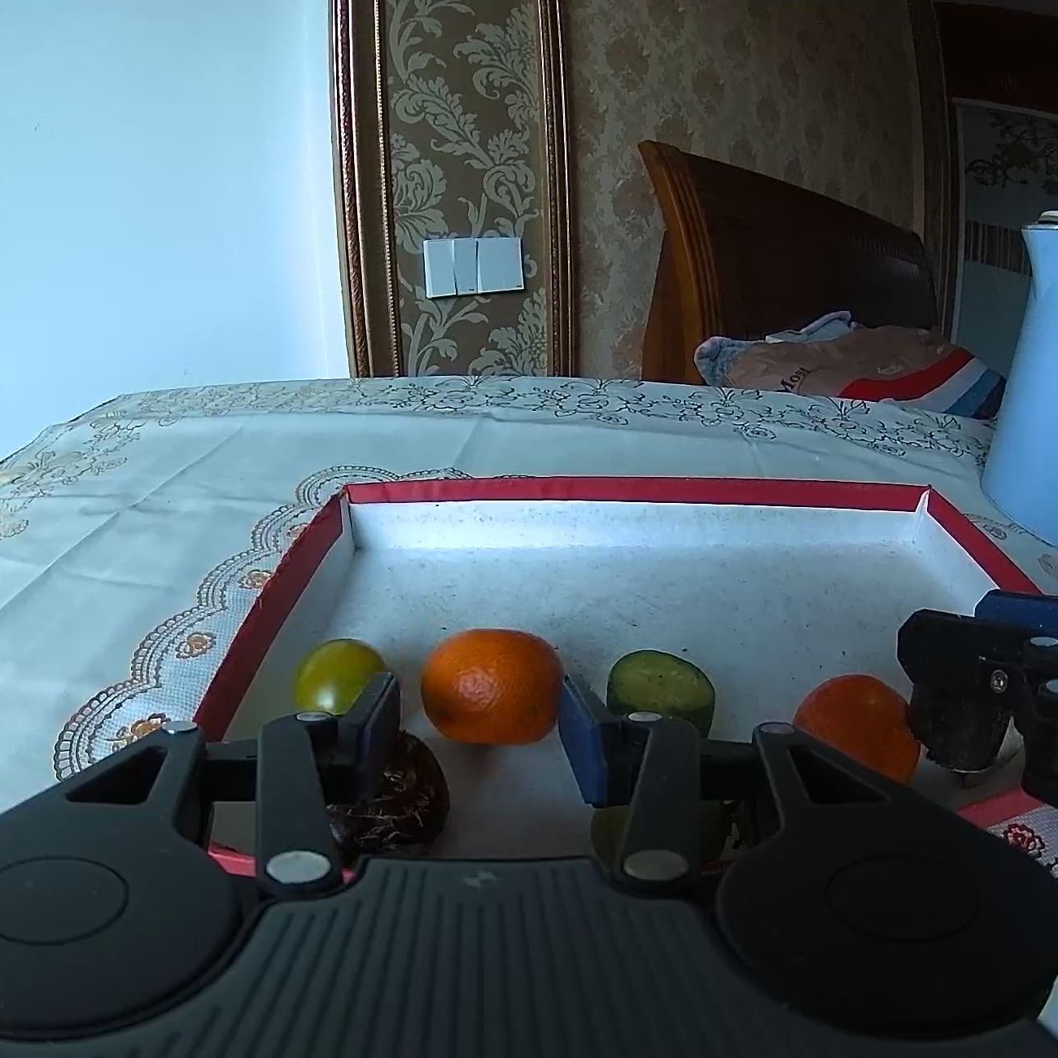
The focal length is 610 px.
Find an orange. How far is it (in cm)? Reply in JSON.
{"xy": [491, 686], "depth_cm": 15.5}
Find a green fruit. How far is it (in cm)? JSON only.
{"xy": [337, 684], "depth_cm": 17.9}
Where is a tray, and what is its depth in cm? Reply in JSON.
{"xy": [636, 490], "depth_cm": 28.2}
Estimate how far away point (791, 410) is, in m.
0.497
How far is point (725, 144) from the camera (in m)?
1.127
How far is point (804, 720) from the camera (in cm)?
15.7
